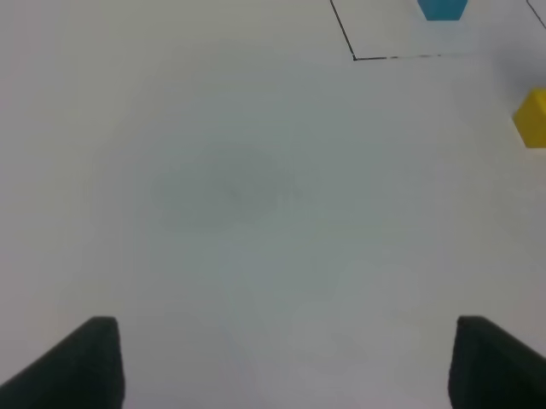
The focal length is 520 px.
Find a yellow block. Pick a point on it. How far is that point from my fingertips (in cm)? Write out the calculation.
Where the fingertips would meet: at (291, 333), depth ~ 12.4 cm
Yellow block: at (530, 118), depth ~ 46.9 cm
Forward = object depth - fingertip depth = 46.9 - 12.4 = 34.5 cm
Right of the fingertips ~ 22.3 cm
Down from the fingertips ~ -11.0 cm
Total distance = sqrt(forward**2 + right**2 + down**2) = sqrt(34.5**2 + 22.3**2 + (-11.0)**2) = 42.5 cm
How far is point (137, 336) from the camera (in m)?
0.350
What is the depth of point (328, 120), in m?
0.477
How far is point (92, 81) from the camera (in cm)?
47.8
